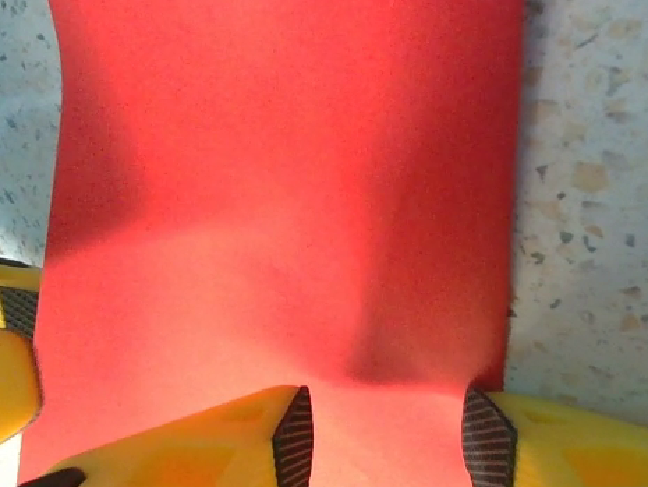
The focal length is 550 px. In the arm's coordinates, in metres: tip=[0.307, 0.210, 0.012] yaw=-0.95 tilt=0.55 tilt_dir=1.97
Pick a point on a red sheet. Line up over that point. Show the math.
Red sheet: at (290, 43)
Spot straight below the gripper: (412, 391)
Offset right in the image: about -0.021 m
Offset up in the image: about 0.060 m
Image right, in the arm's axes = (cos(yaw), sin(yaw)) = (cos(-0.95), sin(-0.95)) = (0.582, -0.813)
Image up, in the arm's axes = (-sin(yaw), cos(yaw)) = (0.813, 0.582)
Move = offset right * image right + offset up * image up = -0.021 * (0.582, -0.813) + 0.060 * (0.813, 0.582) = (0.037, 0.052) m
New position = tip + move = (0.307, 0.210) + (0.037, 0.052) = (0.344, 0.262) m
Distance to move = sqrt(0.037^2 + 0.052^2) = 0.064 m
Lined up to begin with (within 0.02 m)? 0.064 >= 0.02, so no
